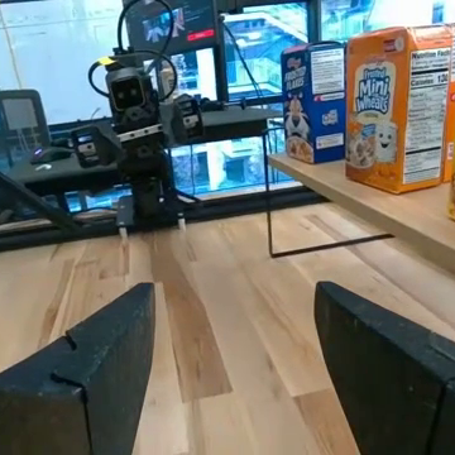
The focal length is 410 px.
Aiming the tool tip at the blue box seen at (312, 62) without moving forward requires 0.104 meters to the right and 0.068 meters up.
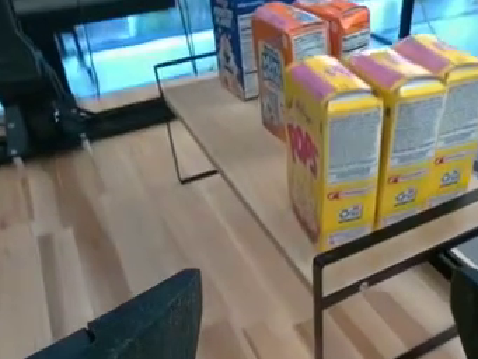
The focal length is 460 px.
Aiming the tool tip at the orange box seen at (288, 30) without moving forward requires 0.012 meters to the left and 0.062 meters up.
